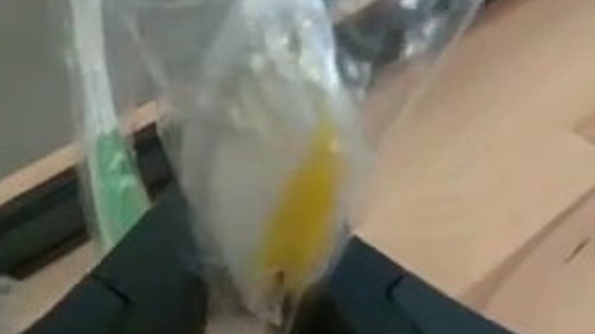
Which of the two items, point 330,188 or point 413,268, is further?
point 413,268

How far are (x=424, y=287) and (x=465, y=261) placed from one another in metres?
0.209

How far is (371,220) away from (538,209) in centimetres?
6.3

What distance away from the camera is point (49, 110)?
1530mm

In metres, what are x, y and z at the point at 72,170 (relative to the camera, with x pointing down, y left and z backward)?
(0.002, 0.083, -0.265)

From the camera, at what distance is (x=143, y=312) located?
0.067 meters

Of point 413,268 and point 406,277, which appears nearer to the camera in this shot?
point 406,277

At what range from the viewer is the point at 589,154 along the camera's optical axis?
1.043 ft

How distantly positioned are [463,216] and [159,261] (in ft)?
0.745

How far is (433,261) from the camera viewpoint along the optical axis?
278 mm

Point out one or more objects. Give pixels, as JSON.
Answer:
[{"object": "wrapped toothbrush", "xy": [259, 129]}, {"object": "green toothbrush", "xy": [90, 5]}]

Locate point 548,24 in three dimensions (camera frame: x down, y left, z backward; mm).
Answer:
(-69, -116, -372)

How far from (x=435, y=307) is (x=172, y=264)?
0.085 ft

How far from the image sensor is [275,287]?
3.09 inches

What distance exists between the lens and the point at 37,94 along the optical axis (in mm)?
1558

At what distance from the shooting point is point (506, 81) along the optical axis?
13.50 inches

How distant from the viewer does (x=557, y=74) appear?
1.145 ft
